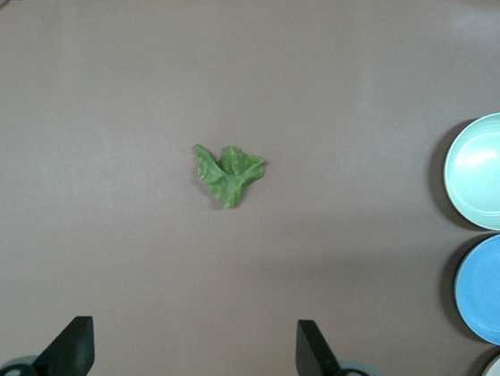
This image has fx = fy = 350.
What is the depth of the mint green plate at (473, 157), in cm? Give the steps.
Real span ≈ 16.8 cm
Edges: (471, 123), (471, 221)
Apparent span = 221 - 123 = 98 px
Depth = focal length * real span / apparent span = 350 * 16.8 / 98 = 60.0 cm
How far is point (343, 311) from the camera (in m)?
0.61
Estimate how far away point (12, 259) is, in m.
0.61
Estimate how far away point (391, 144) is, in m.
0.60
